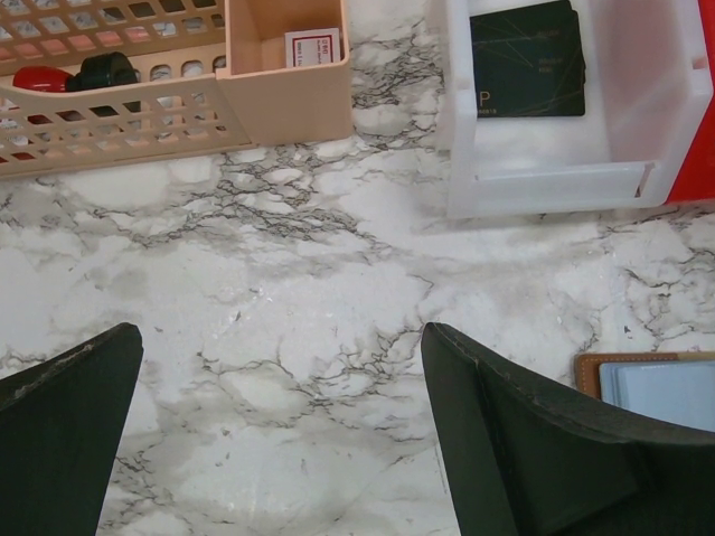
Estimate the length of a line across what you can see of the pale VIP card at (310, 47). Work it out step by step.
Actual size ≈ 3.7 cm
Endpoints: (286, 50), (341, 45)
Apparent size = √((341 − 286)² + (50 − 45)²) = 55 px
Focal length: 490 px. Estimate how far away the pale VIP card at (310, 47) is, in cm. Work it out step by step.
Depth = focal length × actual size ÷ apparent size = 490 × 3.7 ÷ 55 = 33.0 cm
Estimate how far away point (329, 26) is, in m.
0.331
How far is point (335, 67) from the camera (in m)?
0.249
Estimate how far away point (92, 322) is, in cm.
33.3
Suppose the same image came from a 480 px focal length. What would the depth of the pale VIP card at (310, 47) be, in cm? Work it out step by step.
Depth = focal length × actual size ÷ apparent size = 480 × 3.7 ÷ 55 = 32.3 cm
